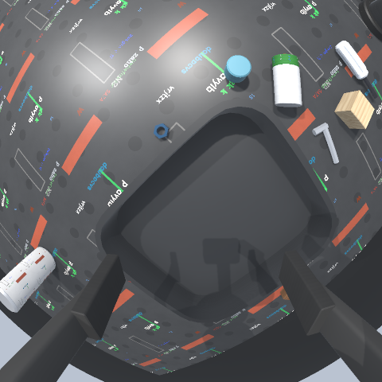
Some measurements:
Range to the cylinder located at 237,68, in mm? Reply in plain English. In this image, the depth of the cylinder located at 237,68 is roughly 178 mm.
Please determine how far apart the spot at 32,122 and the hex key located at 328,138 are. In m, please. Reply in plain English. The distance separating the spot at 32,122 and the hex key located at 328,138 is roughly 0.438 m.
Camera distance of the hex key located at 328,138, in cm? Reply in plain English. The hex key located at 328,138 is at a depth of 21.0 cm.
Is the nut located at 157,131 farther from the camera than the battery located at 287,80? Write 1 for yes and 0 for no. 1
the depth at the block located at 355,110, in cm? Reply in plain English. The block located at 355,110 appears at a camera distance of 16.9 cm.
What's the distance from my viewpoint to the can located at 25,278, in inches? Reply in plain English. The estimated depth of the can located at 25,278 from the camera is 8.3 in.
